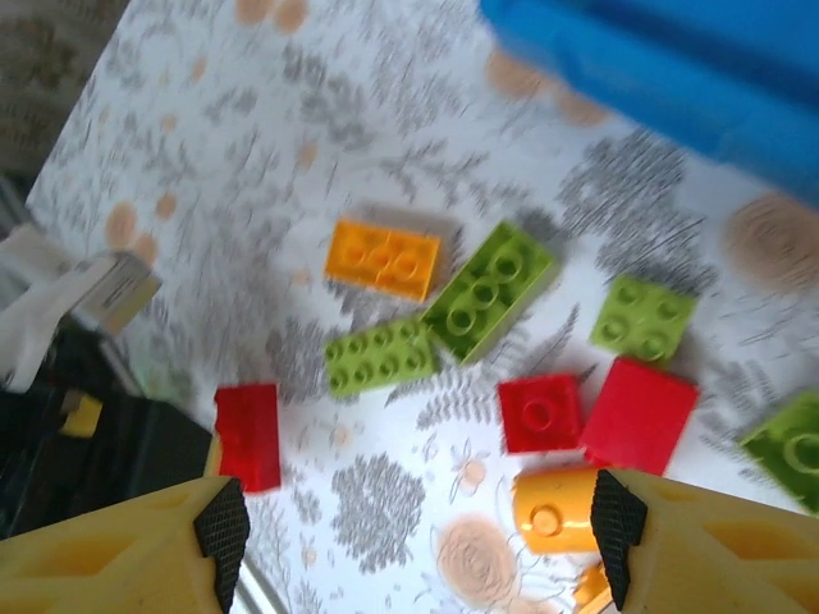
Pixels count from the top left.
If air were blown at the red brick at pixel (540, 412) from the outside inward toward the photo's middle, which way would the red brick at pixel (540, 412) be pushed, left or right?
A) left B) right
A

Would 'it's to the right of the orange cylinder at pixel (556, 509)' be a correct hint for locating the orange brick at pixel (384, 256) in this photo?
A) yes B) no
B

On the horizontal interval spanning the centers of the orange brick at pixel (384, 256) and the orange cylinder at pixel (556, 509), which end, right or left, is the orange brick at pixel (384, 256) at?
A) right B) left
B

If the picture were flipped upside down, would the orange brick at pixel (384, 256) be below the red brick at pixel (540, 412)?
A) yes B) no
A

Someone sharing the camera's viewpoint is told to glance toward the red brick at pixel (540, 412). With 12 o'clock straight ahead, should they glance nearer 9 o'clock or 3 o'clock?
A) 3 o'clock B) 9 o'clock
A

